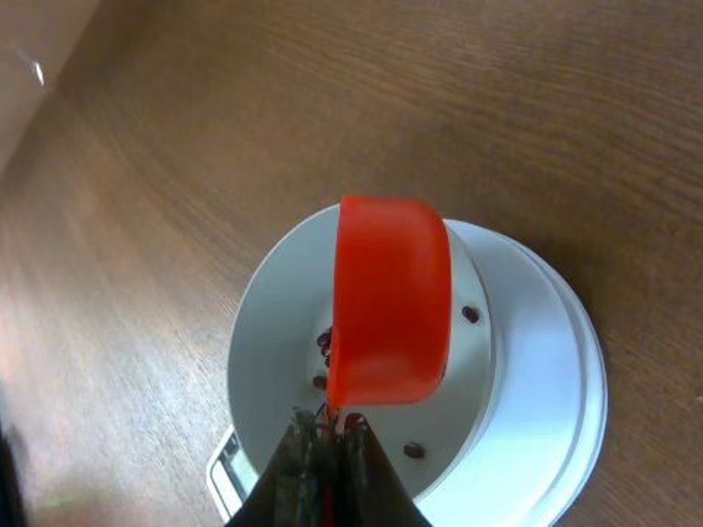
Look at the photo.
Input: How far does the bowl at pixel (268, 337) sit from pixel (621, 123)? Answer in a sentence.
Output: Pixel (621, 123) and the bowl at pixel (268, 337) are 7.8 inches apart.
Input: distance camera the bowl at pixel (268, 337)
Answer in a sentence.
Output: Along the camera's viewing axis, the bowl at pixel (268, 337) is 8.7 inches out.
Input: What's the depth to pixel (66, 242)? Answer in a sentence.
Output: The estimated depth of pixel (66, 242) from the camera is 21.7 inches.
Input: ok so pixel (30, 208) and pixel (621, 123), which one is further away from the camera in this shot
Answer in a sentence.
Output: Looking at pixel (30, 208) and pixel (621, 123), the one further back is pixel (30, 208).
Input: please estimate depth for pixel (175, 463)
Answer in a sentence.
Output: Pixel (175, 463) is at a depth of 13.2 inches.
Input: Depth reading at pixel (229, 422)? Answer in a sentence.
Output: Relative to the camera, pixel (229, 422) sits at a depth of 12.5 inches.
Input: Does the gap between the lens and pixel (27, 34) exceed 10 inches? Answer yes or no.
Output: yes
